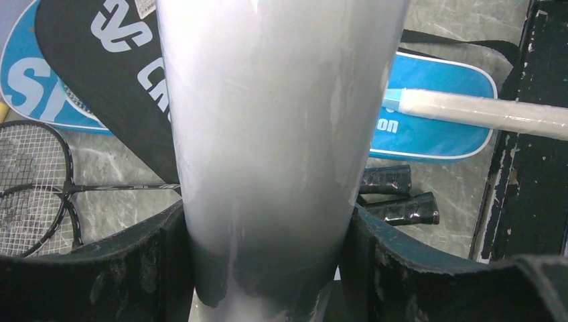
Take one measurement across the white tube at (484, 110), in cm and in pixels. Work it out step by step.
Actual size ≈ 2.6 cm
Endpoints: (482, 126), (487, 98)
Apparent size = sqrt((487 - 482)^2 + (126 - 98)^2) = 28 px
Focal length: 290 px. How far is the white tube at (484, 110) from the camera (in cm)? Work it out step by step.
Depth = focal length * actual size / apparent size = 290 * 2.6 / 28 = 26.9 cm
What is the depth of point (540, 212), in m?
0.26
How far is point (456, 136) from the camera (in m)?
0.28
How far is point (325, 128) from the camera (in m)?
0.07
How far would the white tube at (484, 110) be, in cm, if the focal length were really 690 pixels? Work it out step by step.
Depth = focal length * actual size / apparent size = 690 * 2.6 / 28 = 64.1 cm
